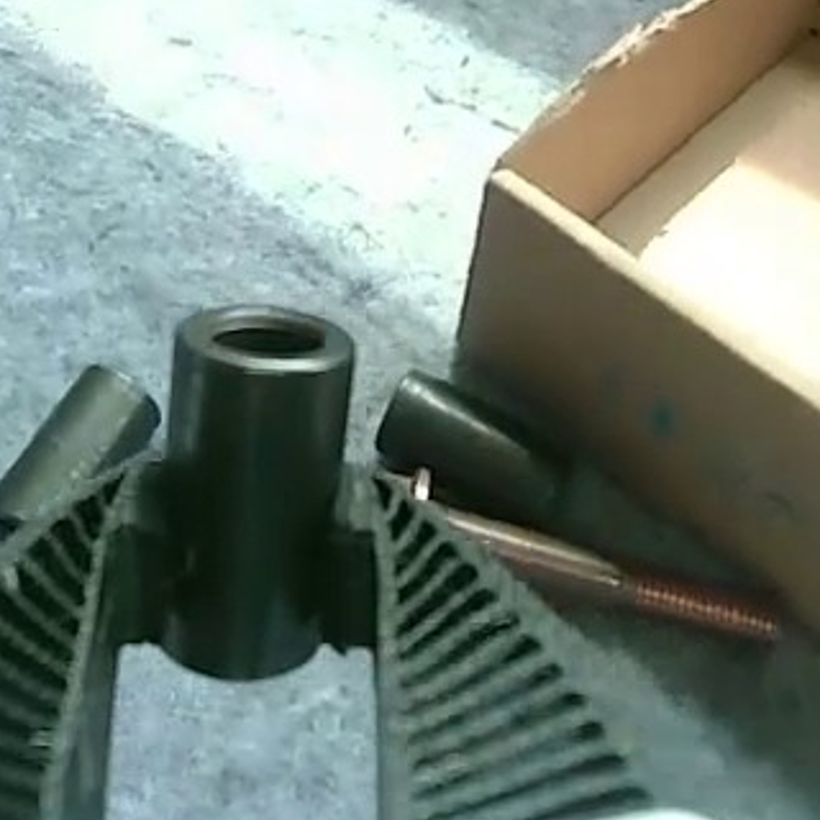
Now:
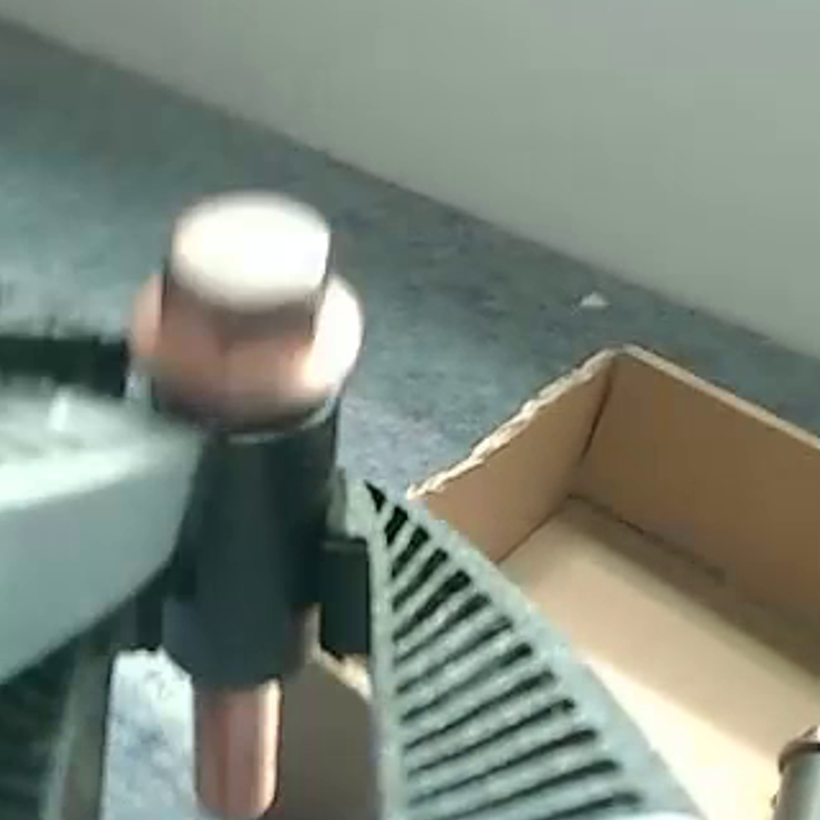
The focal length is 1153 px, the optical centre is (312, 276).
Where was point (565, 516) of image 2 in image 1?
[803, 53]
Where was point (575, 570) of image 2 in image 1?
[811, 115]
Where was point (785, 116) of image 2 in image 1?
out of view
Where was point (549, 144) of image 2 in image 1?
out of view
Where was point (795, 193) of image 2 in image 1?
out of view
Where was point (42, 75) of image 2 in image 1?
out of view
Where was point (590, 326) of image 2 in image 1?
out of view
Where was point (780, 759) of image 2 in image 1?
out of view
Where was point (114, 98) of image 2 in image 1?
out of view
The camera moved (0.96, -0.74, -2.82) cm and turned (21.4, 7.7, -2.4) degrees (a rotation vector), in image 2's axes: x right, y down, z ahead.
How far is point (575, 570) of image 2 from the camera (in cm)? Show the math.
In image 1: (811, 115)
Lens distortion: small
With the camera's turn undone = (811, 115) rotated by (-21.4, -7.7, 2.4) degrees = (640, 567)
Shift in x = 640 − 575 = 65 px
Pixels from centre = 640 − 312 = 328 px
Depth = (focal length × move right − pixels from centre × move ahead) ÷ shift = (1153 × 0.96 − 328 × (-2.82)) ÷ 65 = (1106.88 − (-924.96)) ÷ 65 = 2031.84 ÷ 65 = 31.3 cm
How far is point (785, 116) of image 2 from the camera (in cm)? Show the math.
In image 1: out of view, so can't triangulate
Estimated depth ≈ 43.1 cm
